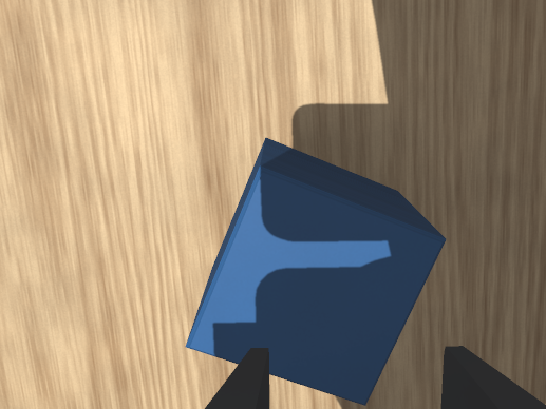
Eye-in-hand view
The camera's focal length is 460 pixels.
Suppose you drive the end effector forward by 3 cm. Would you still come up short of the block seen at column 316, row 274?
Yes
